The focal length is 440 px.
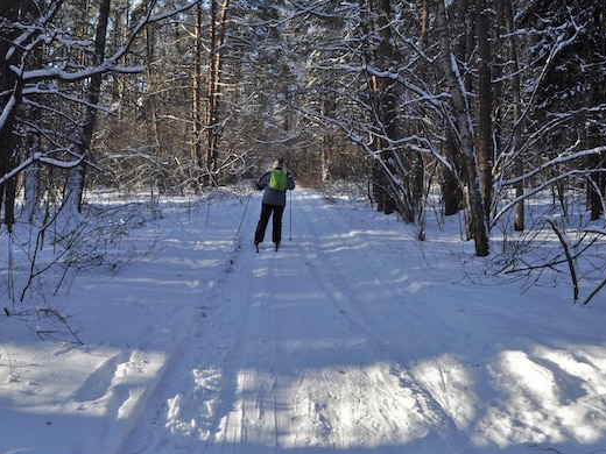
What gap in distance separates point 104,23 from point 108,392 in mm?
11168

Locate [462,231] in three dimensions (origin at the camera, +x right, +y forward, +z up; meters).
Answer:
(3.56, 10.02, -0.09)

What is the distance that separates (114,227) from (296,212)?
8000mm

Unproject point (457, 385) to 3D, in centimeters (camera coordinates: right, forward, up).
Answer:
(119, 347, -123)

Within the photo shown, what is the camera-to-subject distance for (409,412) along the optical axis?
3.12m

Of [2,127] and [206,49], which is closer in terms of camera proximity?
[2,127]

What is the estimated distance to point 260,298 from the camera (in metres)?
5.69

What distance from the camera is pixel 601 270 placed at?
6.34 meters

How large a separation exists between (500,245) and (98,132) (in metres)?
14.1

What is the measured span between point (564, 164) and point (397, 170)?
28.0 feet

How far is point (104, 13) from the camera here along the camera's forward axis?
11273 millimetres

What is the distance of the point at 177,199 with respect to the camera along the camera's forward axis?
1768cm

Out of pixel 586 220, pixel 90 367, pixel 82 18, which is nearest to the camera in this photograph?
pixel 90 367

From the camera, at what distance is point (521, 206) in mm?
10978

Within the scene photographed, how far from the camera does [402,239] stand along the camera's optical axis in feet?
29.5

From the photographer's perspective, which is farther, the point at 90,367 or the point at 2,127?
the point at 2,127

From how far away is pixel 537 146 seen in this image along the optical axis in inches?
539

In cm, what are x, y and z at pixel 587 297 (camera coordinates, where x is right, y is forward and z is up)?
(306, 485, -76)

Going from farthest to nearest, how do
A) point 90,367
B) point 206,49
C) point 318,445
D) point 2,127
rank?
point 206,49
point 2,127
point 90,367
point 318,445

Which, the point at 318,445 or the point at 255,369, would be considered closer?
the point at 318,445

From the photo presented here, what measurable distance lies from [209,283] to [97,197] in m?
13.2

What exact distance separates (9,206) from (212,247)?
4669 millimetres

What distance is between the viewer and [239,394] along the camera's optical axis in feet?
11.0
